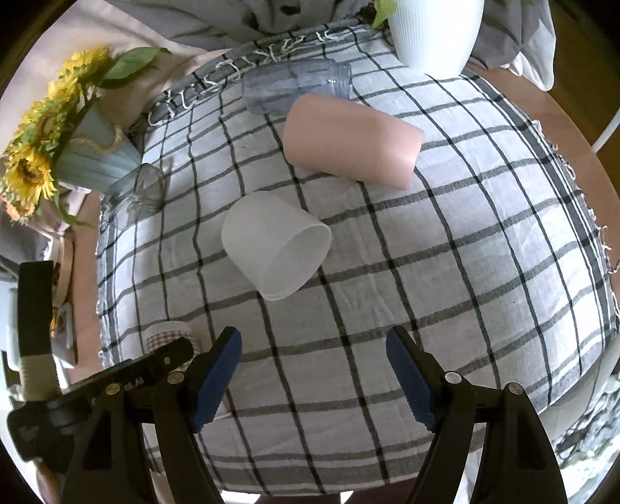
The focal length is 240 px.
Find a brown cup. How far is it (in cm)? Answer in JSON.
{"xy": [332, 135], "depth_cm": 16.0}
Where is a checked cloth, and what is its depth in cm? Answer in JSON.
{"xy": [487, 259], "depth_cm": 16.6}
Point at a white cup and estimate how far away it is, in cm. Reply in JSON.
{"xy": [276, 244], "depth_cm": 14.0}
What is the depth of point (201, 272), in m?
0.224
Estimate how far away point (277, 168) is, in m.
0.233
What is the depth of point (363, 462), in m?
0.149
